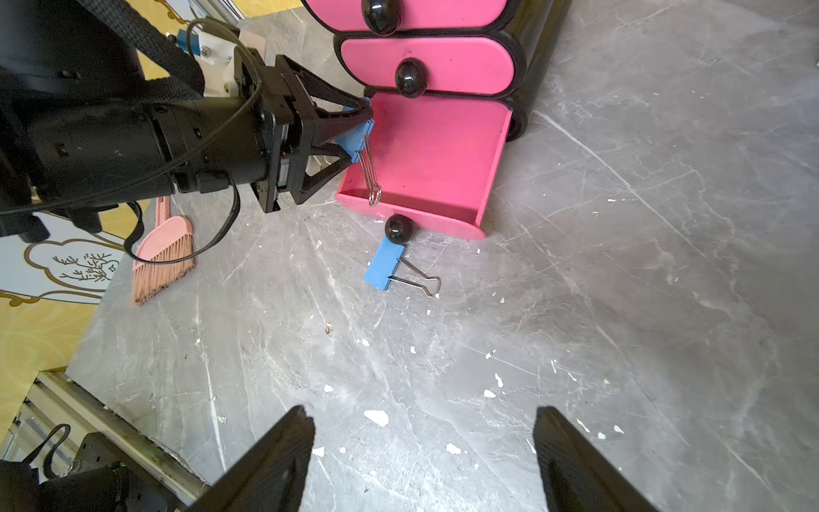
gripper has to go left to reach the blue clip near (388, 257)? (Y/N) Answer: Y
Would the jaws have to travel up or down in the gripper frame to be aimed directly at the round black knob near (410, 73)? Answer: In gripper coordinates, pointing straight at the round black knob near (410, 73) requires the gripper to move up.
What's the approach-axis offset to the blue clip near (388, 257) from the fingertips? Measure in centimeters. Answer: Along the gripper's pointing direction, the blue clip near (388, 257) lies ahead of the fingertips by 22.1 centimeters.
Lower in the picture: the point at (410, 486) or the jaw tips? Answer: The point at (410, 486) is lower in the picture.
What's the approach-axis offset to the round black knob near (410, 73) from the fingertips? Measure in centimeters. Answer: In the gripper's forward direction, the gap from the tips to the round black knob near (410, 73) measures 23.4 centimeters.
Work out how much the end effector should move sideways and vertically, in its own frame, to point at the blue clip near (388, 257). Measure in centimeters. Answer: The in-plane displacement from the gripper axis to the blue clip near (388, 257) amounts to 3.5 centimeters to the left and 5.3 centimeters down.
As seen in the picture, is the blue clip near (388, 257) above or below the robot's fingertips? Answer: In the picture, the blue clip near (388, 257) is above the robot's fingertips.
